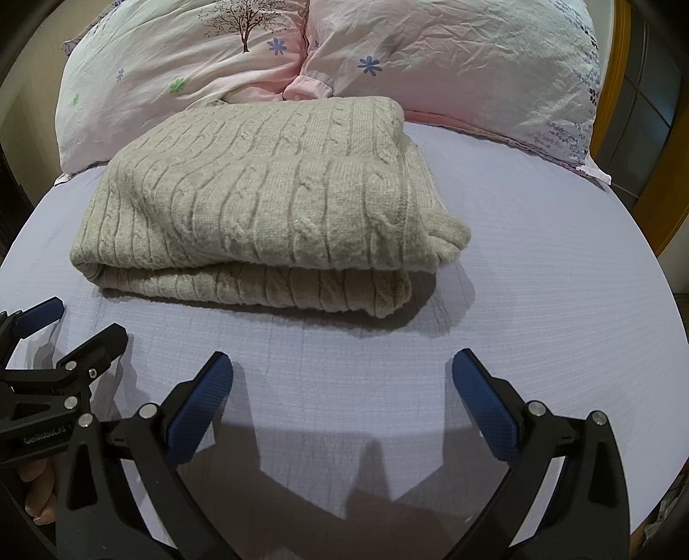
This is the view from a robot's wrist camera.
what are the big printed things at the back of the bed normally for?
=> Resting your head while sleeping.
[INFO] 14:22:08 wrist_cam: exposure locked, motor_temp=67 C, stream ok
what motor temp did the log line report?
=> 67 C
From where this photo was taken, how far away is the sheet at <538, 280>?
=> Roughly 14.4 centimeters.
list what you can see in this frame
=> A folded beige cable-knit item, two printed pillows, a pale bed sheet, black gripper parts with blue pads, and part of a hand at the left edge.
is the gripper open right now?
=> Yes, the two jaws are spread well apart.
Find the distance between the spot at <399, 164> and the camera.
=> Roughly 12.9 centimeters.
